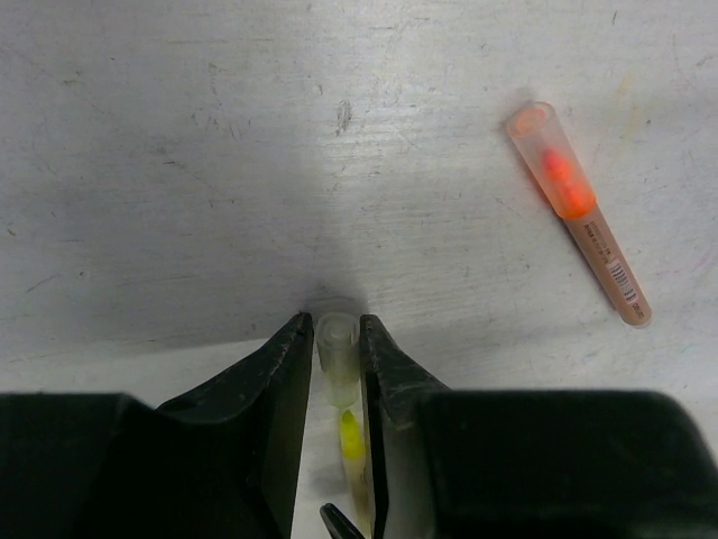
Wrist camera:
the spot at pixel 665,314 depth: 199 mm.
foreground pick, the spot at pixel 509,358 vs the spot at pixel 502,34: The spot at pixel 502,34.
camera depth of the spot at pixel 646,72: 126 mm.
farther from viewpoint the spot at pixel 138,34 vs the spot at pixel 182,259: The spot at pixel 182,259.
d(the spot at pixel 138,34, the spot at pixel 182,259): 58 mm.
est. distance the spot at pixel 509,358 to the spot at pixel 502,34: 129 mm.
